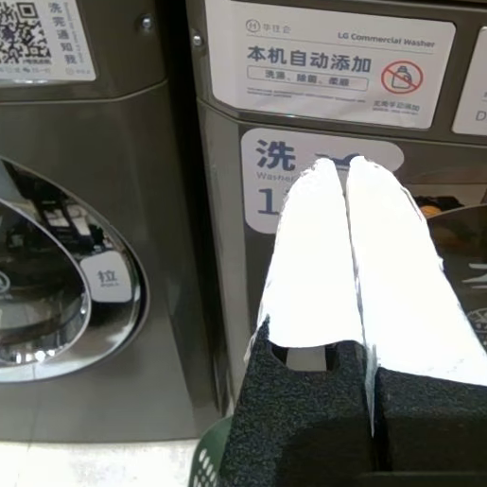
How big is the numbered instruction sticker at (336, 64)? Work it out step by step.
Physical size ≈ 18.8 cm
Endpoints: (210, 49), (442, 77)
Size in pixels = sqrt((442 - 210)^2 + (77 - 49)^2) = 234 px
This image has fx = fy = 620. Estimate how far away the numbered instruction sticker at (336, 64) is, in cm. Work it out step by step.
Distance from the camera = focal length * physical size / size in pixels = 620 * 18.8 / 234 = 49.8 cm
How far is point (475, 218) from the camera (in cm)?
64.0
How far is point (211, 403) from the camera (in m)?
1.127
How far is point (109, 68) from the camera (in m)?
0.545
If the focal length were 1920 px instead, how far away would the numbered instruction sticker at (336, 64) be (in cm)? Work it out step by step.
Distance from the camera = focal length * physical size / size in pixels = 1920 * 18.8 / 234 = 154.3 cm
